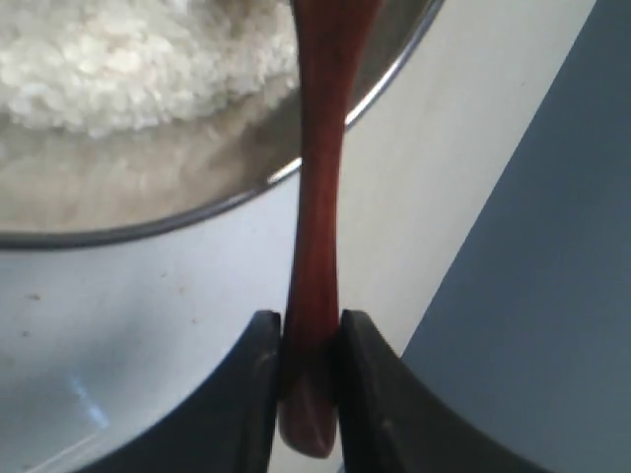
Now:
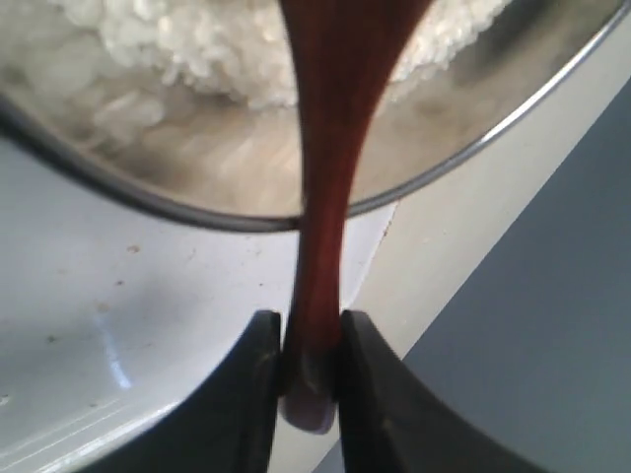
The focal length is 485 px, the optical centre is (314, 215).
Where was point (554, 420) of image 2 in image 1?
[542, 429]
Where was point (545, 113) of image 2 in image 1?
[467, 124]
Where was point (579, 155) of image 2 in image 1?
[516, 161]
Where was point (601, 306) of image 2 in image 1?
[565, 306]
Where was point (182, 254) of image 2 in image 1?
[94, 300]
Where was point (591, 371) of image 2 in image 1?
[567, 373]
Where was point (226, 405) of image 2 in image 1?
on the gripper
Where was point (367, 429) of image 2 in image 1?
on the gripper
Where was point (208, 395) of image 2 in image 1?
on the gripper
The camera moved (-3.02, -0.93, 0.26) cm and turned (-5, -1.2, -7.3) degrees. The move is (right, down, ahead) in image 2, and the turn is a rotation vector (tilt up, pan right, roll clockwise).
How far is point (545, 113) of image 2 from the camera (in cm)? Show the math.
Match in image 1: (467, 124)
Lens distortion: small
Without the rotation = (467, 124) rotated by (5, 1.2, 7.3) degrees = (495, 100)
Shift in x = 495 − 545 = -50 px
Pixels from centre = 495 − 314 = 181 px
Depth = (focal length × move right − pixels from centre × move ahead) ÷ shift = (485 × (-3.02) − 181 × 0.26) ÷ (-50) = (-1464.7 − 47.06) ÷ (-50) = -1511.76 ÷ (-50) = 30.2 cm
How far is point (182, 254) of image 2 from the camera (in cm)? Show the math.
Match in image 1: (94, 300)
Lens distortion: small
Without the rotation = (94, 300) rotated by (5, 1.2, 7.3) degrees = (102, 229)
Shift in x = 102 − 182 = -80 px
Pixels from centre = 102 − 314 = -212 px
Depth = (focal length × move right − pixels from centre × move ahead) ÷ shift = (485 × (-3.02) − (-212) × 0.26) ÷ (-80) = (-1464.7 − (-55.12)) ÷ (-80) = -1409.58 ÷ (-80) = 17.6 cm
